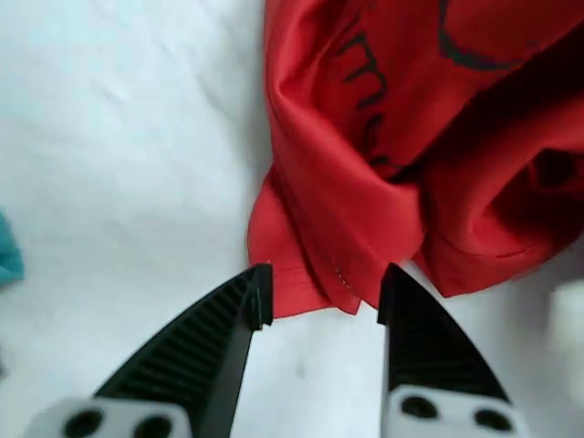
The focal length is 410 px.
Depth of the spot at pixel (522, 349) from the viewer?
Approximately 0.170 metres.

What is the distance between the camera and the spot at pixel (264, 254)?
It's about 0.165 metres away.

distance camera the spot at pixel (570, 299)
Looks like 0.163 metres.

